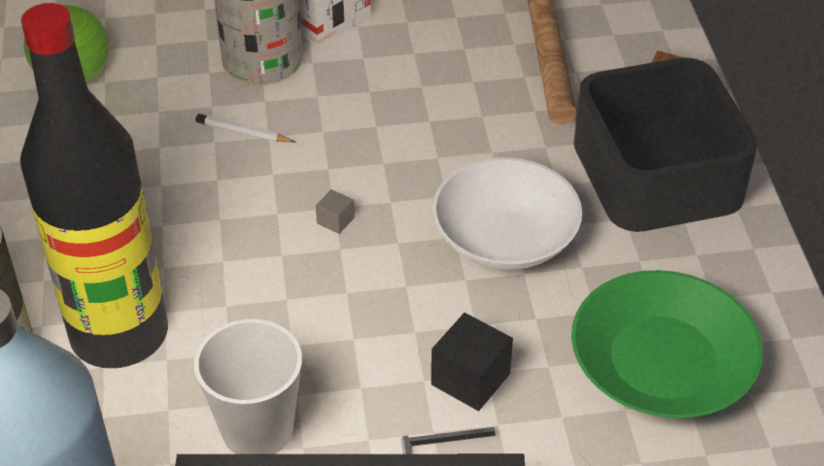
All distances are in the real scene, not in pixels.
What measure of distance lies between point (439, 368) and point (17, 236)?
37.7 cm

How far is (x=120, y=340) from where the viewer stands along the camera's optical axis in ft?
3.467

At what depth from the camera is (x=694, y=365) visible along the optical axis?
3.525ft

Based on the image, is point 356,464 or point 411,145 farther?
point 411,145

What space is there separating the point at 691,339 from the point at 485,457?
0.211 meters

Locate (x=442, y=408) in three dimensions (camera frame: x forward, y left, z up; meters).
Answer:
(1.053, -0.022, -0.128)

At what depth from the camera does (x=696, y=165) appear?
1137mm

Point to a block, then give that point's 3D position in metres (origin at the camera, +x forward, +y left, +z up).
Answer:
(335, 211), at (1.160, 0.062, 0.018)

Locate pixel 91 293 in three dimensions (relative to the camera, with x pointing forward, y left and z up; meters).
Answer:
(1.016, 0.226, -0.043)

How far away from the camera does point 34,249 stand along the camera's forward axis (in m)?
1.163

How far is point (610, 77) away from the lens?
121.4 centimetres

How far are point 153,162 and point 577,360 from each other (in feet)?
1.366

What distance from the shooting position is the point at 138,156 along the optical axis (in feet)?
4.058

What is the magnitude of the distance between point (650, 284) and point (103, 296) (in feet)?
1.358

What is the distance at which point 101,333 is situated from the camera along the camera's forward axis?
1048mm

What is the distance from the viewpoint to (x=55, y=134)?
92.7 centimetres

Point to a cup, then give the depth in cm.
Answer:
(250, 375), 103.6 cm

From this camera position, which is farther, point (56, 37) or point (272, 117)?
point (272, 117)

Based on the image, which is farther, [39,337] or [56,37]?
[56,37]
